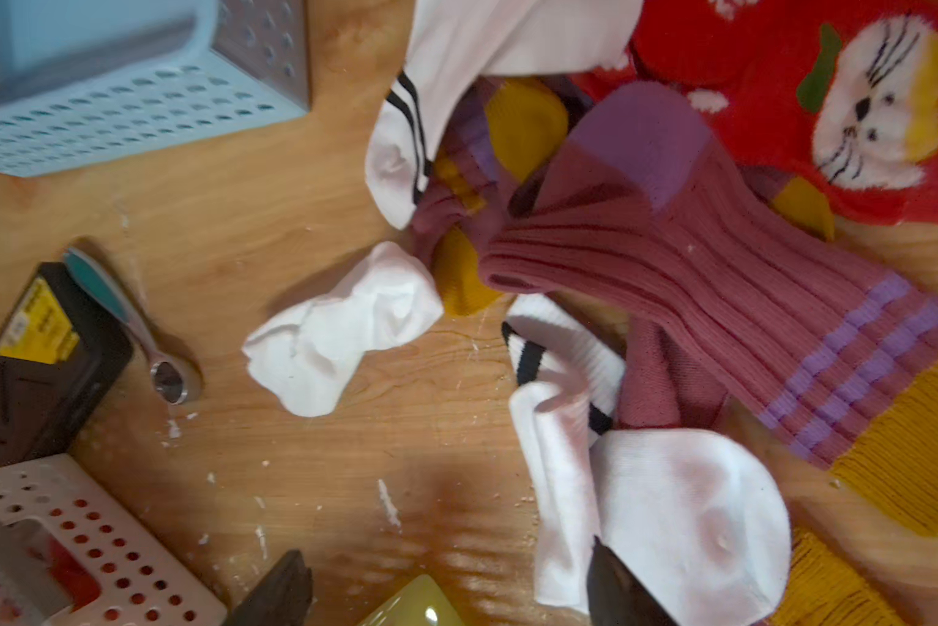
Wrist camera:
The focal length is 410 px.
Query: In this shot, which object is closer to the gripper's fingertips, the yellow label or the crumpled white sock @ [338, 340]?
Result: crumpled white sock
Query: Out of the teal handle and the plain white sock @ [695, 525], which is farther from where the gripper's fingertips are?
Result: teal handle
